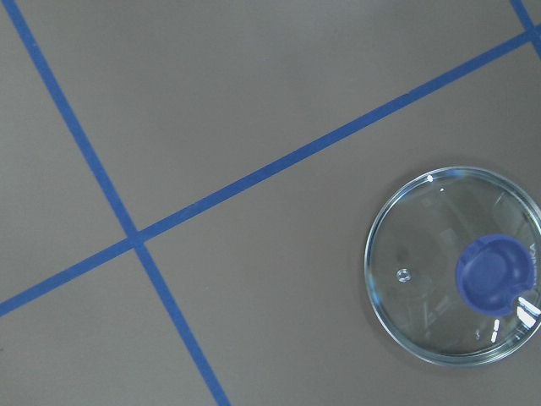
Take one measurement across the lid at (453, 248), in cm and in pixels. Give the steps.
True size ≈ 17.3 cm
Edge pixels: (453, 167), (453, 364)
Apparent size = 364 - 167 = 197 px
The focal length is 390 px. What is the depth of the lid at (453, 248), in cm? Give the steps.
Depth = focal length * true size / apparent size = 390 * 17.3 / 197 = 34.2 cm
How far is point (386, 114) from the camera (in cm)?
34.5
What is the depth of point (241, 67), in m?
0.338
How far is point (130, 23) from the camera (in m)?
0.332
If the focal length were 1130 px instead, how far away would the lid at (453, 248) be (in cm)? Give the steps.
Depth = focal length * true size / apparent size = 1130 * 17.3 / 197 = 99.2 cm
